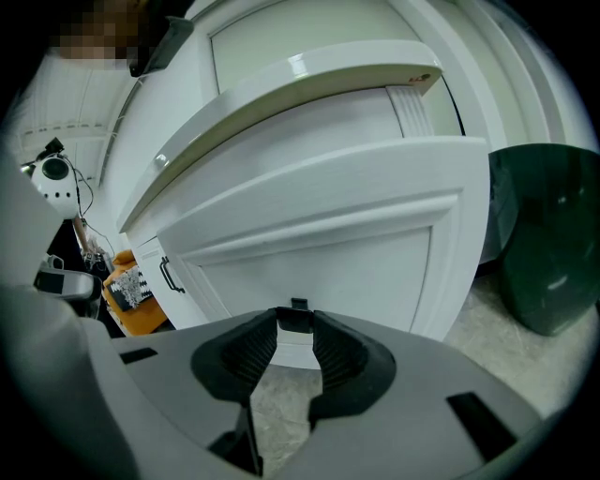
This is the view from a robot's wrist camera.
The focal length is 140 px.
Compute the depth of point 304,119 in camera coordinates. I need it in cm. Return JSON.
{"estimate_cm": 14.5}
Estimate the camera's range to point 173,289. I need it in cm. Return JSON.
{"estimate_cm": 34.9}
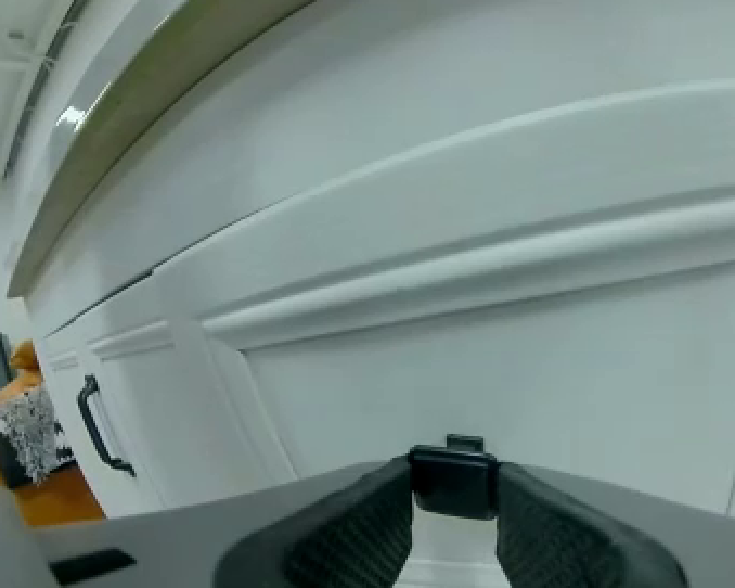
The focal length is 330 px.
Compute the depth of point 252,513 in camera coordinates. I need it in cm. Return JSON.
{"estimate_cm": 7.0}
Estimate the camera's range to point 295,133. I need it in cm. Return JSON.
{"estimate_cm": 13.5}
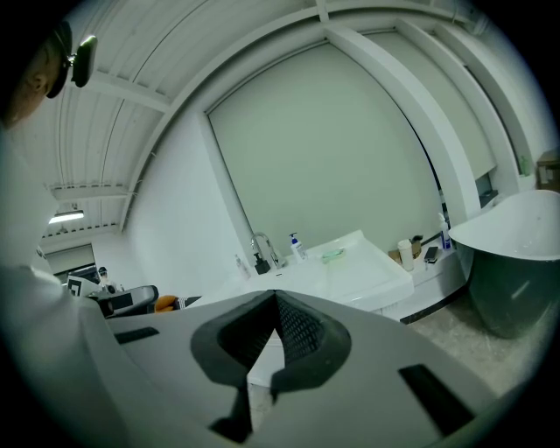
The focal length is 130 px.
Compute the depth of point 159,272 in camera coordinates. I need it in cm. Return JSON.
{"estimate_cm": 168.0}
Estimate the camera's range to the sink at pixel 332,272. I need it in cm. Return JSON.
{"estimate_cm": 47.1}
